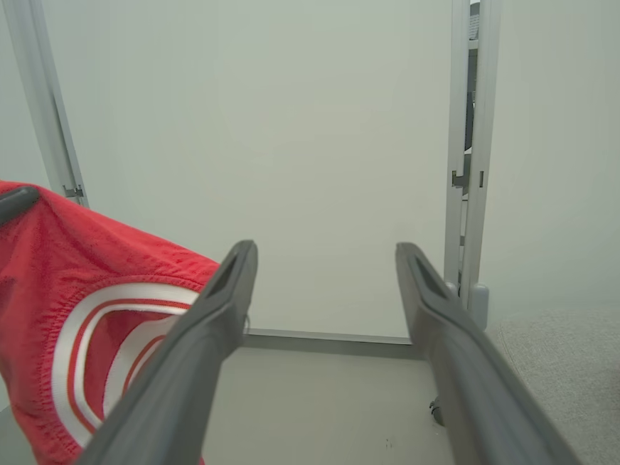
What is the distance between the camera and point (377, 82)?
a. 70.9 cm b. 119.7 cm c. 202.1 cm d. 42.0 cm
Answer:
a.
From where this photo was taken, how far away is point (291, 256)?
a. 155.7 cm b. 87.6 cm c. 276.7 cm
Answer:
b.
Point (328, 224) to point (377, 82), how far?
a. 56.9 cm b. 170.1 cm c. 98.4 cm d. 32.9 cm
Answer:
d.
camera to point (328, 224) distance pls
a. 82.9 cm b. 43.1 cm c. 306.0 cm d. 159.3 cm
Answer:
a.
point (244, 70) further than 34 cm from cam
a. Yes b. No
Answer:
a.
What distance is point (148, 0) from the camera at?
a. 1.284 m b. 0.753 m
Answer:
b.
